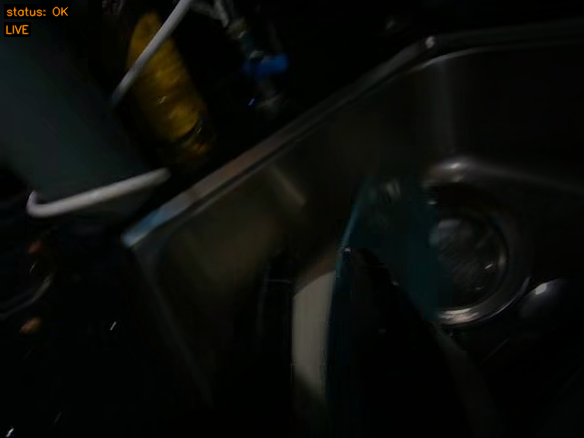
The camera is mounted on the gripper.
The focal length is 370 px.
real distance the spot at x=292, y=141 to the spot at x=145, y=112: 164 mm
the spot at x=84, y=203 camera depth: 329 mm
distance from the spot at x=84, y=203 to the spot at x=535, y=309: 436 mm
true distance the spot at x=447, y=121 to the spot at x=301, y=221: 242 mm
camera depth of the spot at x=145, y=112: 407 mm
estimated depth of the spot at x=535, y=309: 362 mm
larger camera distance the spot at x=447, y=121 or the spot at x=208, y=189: the spot at x=447, y=121
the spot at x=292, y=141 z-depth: 412 mm
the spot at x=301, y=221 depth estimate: 449 mm
